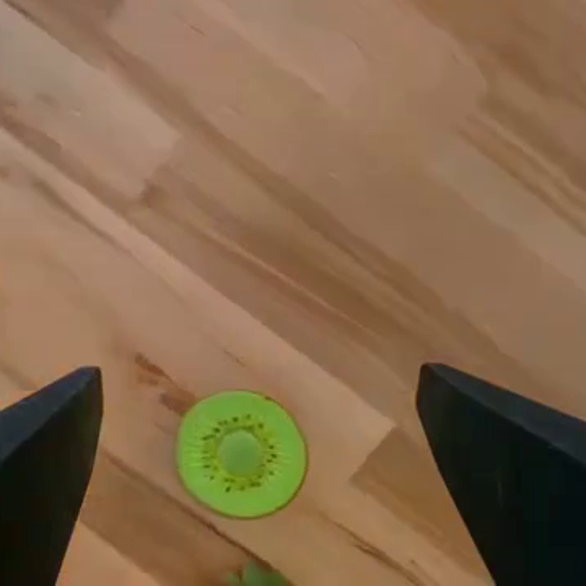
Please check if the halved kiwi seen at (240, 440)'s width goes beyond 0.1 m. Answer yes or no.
No
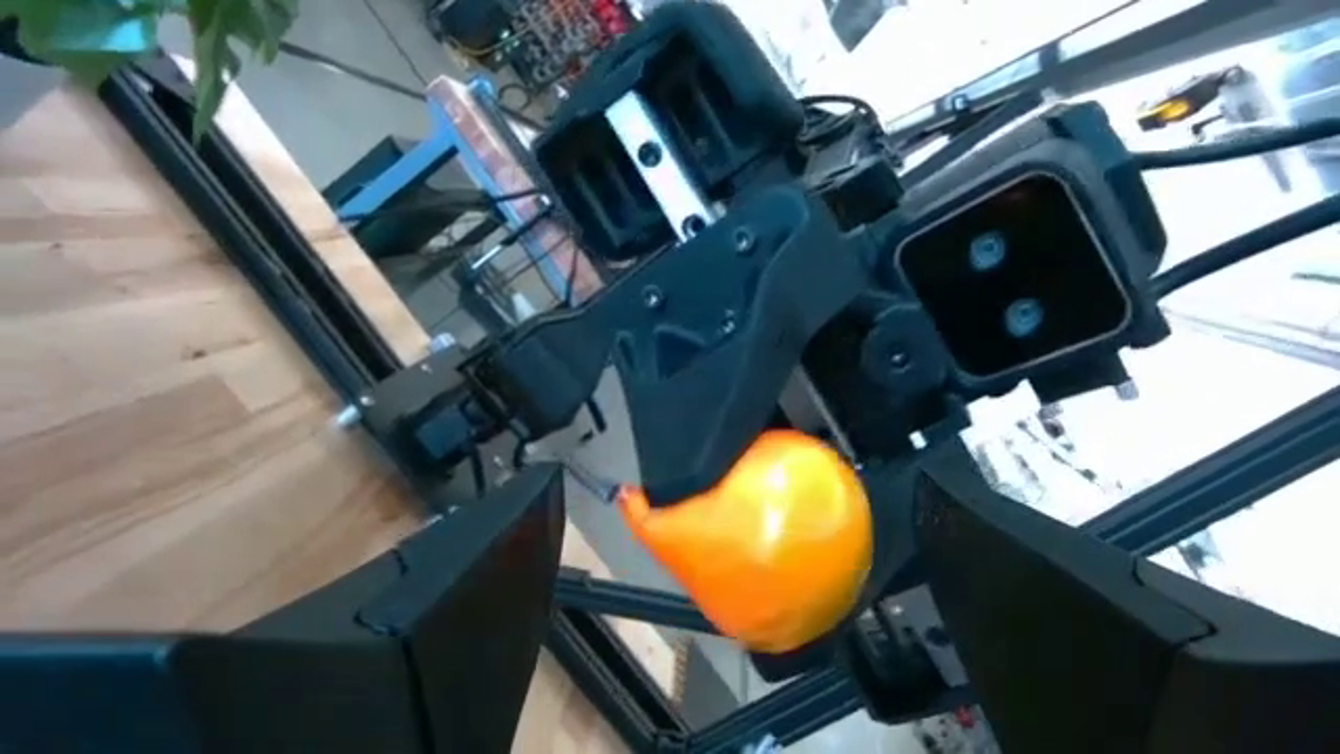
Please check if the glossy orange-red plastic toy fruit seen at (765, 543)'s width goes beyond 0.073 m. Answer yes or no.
No
